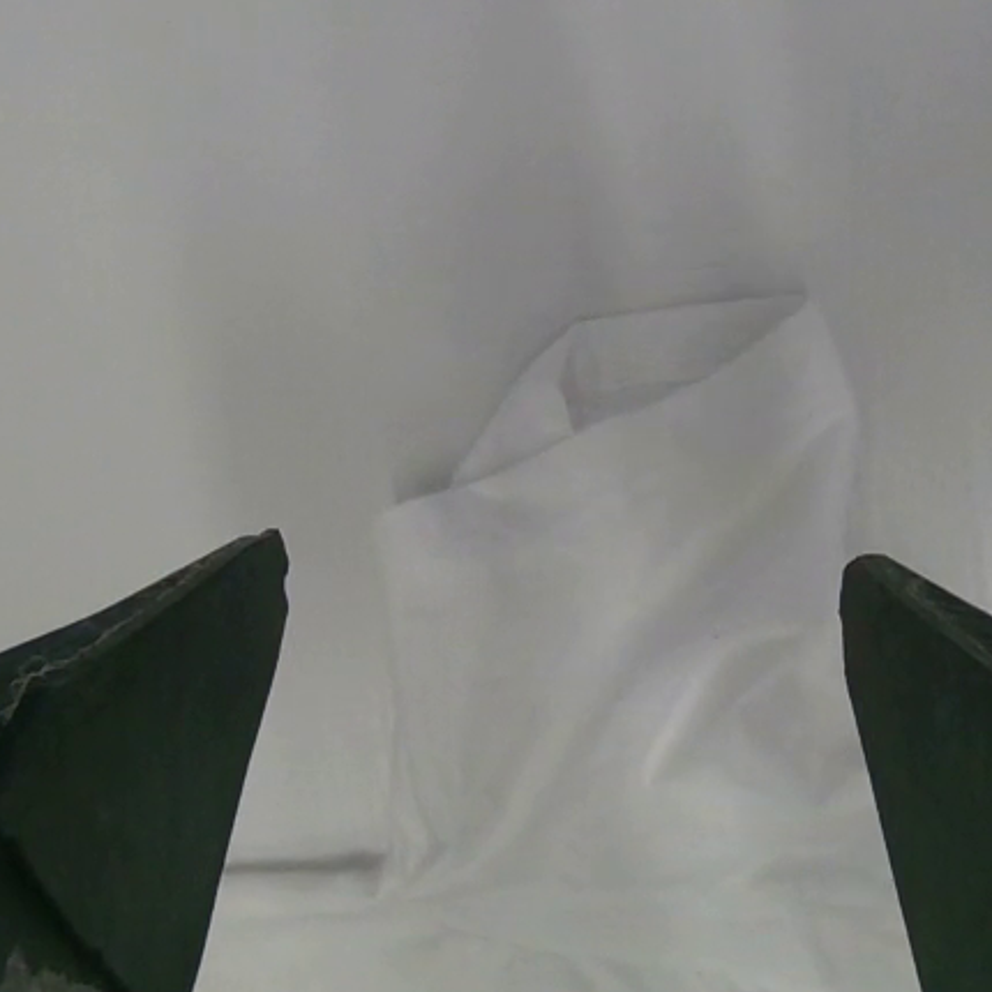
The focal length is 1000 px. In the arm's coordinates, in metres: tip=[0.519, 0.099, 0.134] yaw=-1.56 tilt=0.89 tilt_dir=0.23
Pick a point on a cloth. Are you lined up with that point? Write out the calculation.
Cloth: pixel (635, 857)
Where the gripper would land if it went straight down: (675, 517)
Gap right in the picture: about -0.010 m
Gap up in the picture: about -0.092 m
Picture right, in the arm's axes = (cos(yaw), sin(yaw)) = (cos(-1.56), sin(-1.56)) = (0.011, -1.000)
Picture up, in the arm's axes = (-sin(yaw), cos(yaw)) = (1.000, 0.011)
Move = gap right * picture right + gap up * picture up = -0.010 * (0.011, -1.000) + (-0.092) * (1.000, 0.011) = (-0.092, 0.009) m
New position = tip + move = (0.519, 0.099) + (-0.092, 0.009) = (0.427, 0.108) m
Distance to move = sqrt((-0.092)^2 + 0.009^2) = 0.092 m
Lined up (within 0.02 m)? 0.092 >= 0.02, so no
